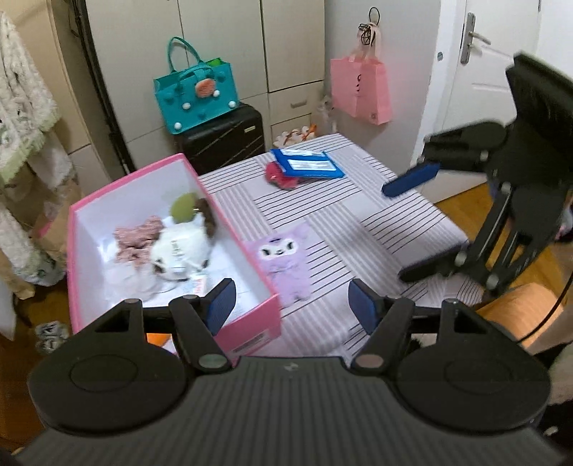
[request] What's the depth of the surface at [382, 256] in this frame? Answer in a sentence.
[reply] That's 37.6 cm.
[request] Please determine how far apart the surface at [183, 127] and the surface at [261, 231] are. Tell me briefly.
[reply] approx 70.3 cm
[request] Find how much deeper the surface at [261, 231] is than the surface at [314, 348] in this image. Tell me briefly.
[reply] 12.8 cm more distance.
